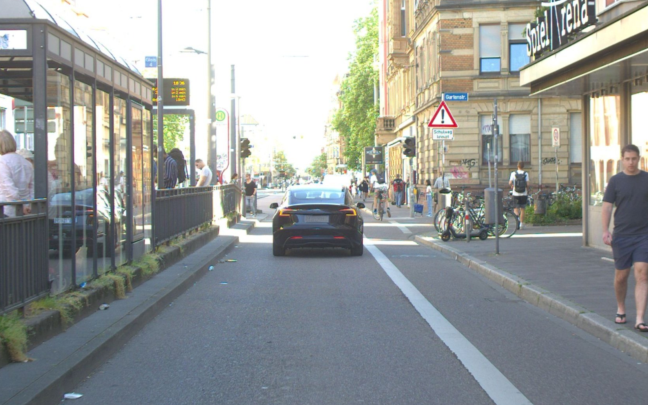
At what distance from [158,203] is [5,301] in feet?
30.6

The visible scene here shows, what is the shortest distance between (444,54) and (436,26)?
2951 millimetres

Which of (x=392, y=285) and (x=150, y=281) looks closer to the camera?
(x=150, y=281)

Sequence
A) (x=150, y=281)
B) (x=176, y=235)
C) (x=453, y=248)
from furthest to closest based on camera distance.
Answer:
(x=453, y=248) → (x=176, y=235) → (x=150, y=281)

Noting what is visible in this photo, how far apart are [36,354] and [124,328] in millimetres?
2399

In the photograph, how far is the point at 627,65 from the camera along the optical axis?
19.3 meters

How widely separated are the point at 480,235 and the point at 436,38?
3283cm

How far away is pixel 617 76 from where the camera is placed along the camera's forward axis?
20.9 m

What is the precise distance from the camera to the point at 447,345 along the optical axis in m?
12.9

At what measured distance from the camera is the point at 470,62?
55093 mm

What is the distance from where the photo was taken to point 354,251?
26.4m

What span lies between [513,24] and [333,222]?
30.3 meters

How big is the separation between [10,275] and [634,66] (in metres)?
11.4

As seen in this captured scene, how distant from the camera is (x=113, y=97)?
57.5ft

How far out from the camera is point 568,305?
15.8 metres

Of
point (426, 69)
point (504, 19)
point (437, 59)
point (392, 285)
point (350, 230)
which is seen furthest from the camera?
point (426, 69)

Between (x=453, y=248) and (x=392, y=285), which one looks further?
(x=453, y=248)

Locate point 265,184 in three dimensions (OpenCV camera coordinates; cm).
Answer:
(-221, -68, 5097)

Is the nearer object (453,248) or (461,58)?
(453,248)

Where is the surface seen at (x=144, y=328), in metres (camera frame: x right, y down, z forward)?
(-1.77, 1.23, 13.24)

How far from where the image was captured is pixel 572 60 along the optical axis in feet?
73.7

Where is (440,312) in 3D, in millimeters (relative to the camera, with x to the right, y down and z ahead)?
(1403, 1320, 16152)

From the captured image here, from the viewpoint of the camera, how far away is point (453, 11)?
55.1 metres
